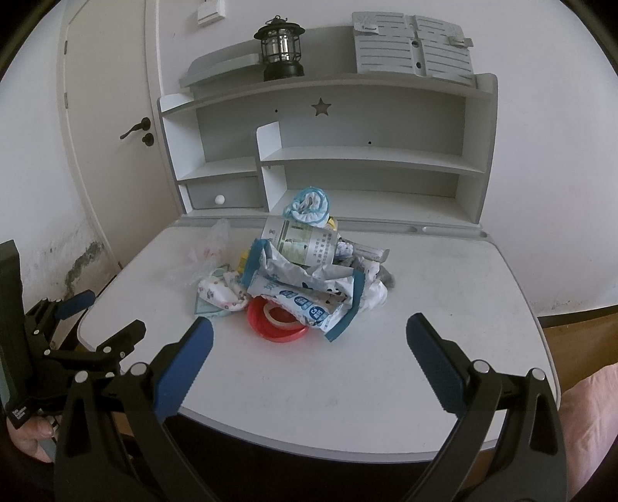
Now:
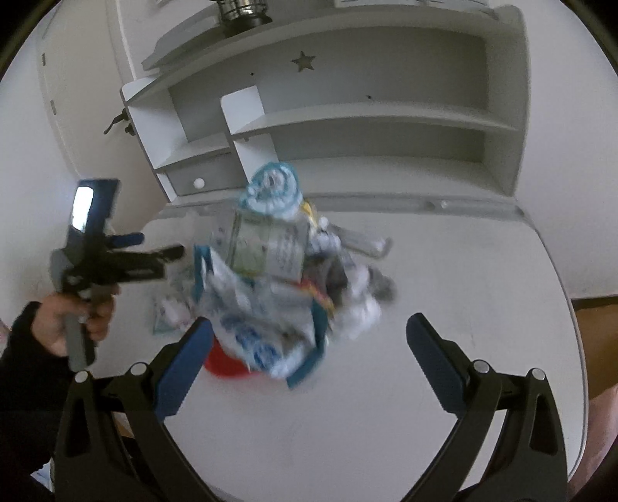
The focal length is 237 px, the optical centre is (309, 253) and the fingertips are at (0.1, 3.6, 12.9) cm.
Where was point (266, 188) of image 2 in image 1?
[306, 205]
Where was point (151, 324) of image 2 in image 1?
[191, 308]
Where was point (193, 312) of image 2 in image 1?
[240, 295]
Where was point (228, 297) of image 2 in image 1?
[289, 274]
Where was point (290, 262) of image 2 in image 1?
[324, 257]
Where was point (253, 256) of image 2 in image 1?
[296, 252]
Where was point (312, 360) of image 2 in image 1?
[347, 318]
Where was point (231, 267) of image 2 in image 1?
[285, 257]
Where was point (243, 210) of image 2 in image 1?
[289, 219]
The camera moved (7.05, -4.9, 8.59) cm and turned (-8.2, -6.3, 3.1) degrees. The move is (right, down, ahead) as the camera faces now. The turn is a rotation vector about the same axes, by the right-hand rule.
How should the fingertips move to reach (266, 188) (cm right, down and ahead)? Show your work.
Same point in image 1: (306, 205)
Lens distortion: small
With the camera's turn undone = (306, 205) rotated by (8.2, 6.3, -3.1) degrees = (329, 168)
Disparity in x = 329 - 266 = 63 px
Pixels from centre = 329 - 309 = 20 px
Depth = (focal length · move right - pixels from centre · move ahead) / disparity = (237 · 7.05 - 20 · 8.59) / 63 = (1670.85 - 171.8) / 63 = 1499.05 / 63 = 23.8 cm
Right of the camera ≈ -4.5 cm
Down from the camera ≈ -6.8 cm
From the fingertips = (right, down, depth) - fingertips = (-4.5, -6.8, 23.8) - (0.1, 3.6, 12.9) = (-4.6, -10.4, 10.9) cm
Would the fingertips close on that exact spot? no
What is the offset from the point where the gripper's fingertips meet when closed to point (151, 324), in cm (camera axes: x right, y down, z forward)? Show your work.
Same point in image 1: (191, 308)
Lens distortion: too large to triangulate
Depth by eye ≈ 25.5 cm
Right of the camera ≈ -21.2 cm
Down from the camera ≈ 9.6 cm
From the fingertips = (right, down, depth) - fingertips = (-21.2, 9.6, 25.5) - (0.1, 3.6, 12.9) = (-21.3, 6.0, 12.6) cm
Would the fingertips close on that exact spot? no
